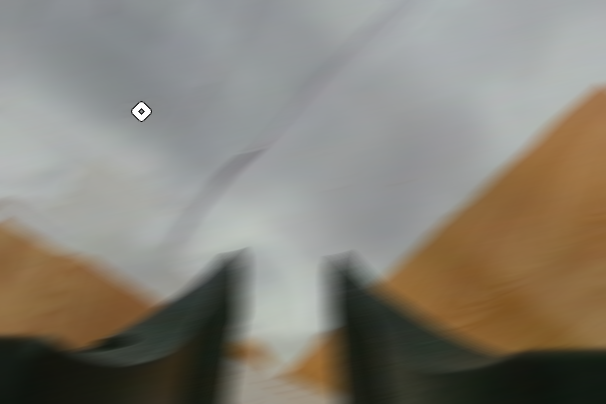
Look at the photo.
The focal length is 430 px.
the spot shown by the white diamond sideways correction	7 centimetres left
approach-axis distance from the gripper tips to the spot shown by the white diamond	9 centimetres
